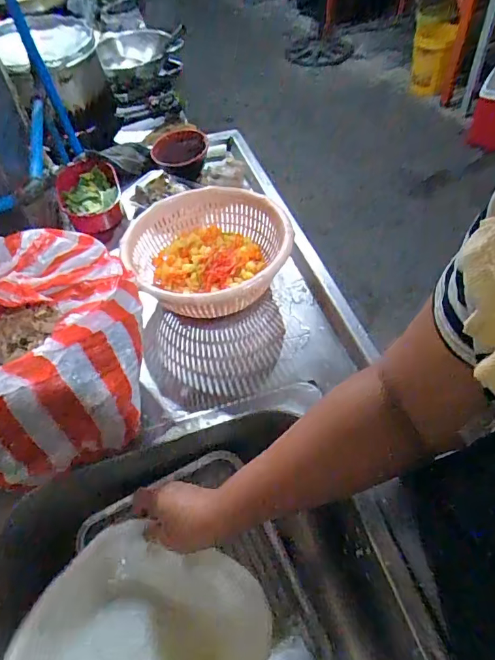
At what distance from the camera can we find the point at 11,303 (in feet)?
1.77

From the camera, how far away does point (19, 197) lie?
2.288 ft

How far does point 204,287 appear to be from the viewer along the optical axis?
75.2cm

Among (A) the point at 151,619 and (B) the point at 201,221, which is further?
(B) the point at 201,221

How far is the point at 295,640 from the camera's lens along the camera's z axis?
0.59 meters

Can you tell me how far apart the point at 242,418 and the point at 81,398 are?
0.22 m

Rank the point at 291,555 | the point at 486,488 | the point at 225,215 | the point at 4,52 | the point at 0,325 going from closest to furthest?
1. the point at 486,488
2. the point at 0,325
3. the point at 291,555
4. the point at 225,215
5. the point at 4,52

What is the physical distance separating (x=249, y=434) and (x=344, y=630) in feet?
0.89

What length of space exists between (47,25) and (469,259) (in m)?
1.25

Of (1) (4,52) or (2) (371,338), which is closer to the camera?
(2) (371,338)

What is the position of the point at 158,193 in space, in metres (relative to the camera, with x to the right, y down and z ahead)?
(-0.180, -0.274, 0.906)

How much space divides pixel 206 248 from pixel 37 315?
0.34 m

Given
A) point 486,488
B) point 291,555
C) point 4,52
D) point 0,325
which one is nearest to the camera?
point 486,488

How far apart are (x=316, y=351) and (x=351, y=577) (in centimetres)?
31.0

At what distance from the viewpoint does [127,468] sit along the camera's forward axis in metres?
0.61

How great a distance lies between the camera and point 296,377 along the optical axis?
25.97 inches

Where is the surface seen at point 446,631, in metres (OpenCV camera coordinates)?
(0.204, 0.309, 0.462)

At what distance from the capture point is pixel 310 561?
24.31 inches

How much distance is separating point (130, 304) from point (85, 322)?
0.283ft

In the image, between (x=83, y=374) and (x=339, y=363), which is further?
(x=339, y=363)

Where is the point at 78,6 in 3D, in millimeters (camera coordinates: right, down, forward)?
(-616, -1177, 1637)

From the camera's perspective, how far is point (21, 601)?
54.1 centimetres

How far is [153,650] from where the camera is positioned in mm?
567
